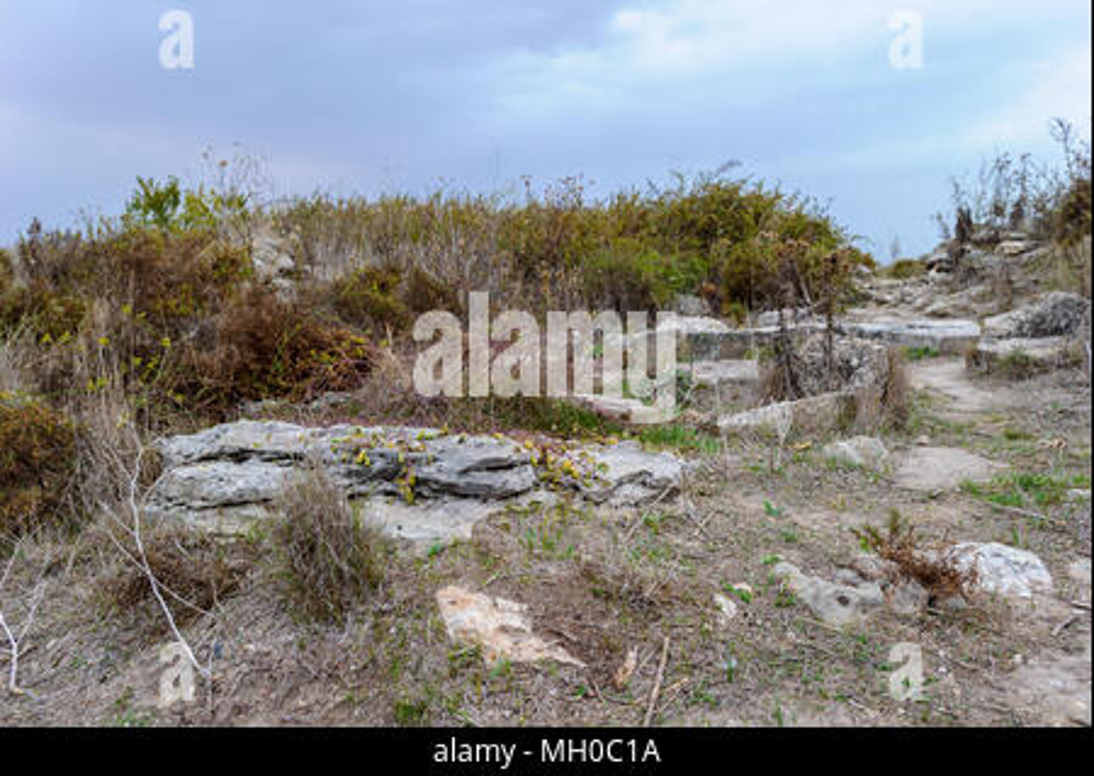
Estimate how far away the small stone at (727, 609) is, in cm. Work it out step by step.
Edge pixels: (720, 593), (727, 624)
True span: about 11.5 cm
Span in pixels = sqrt((727 - 720)^2 + (624 - 593)^2) = 32 px
Focal length: about 730 px
Depth = focal length * true span / span in pixels = 730 * 11.5 / 32 = 262.3 cm
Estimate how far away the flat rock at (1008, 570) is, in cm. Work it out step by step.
Edge pixels: (950, 559), (1053, 581)
True span: about 35.9 cm
Span in pixels = sqrt((1053 - 950)^2 + (581 - 559)^2) = 105 px
Depth = focal length * true span / span in pixels = 730 * 35.9 / 105 = 249.6 cm
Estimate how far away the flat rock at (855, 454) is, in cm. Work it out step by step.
Edge pixels: (822, 447), (890, 455)
True span: about 35.6 cm
Span in pixels = sqrt((890 - 822)^2 + (455 - 447)^2) = 68 px
Depth = focal length * true span / span in pixels = 730 * 35.6 / 68 = 382.2 cm
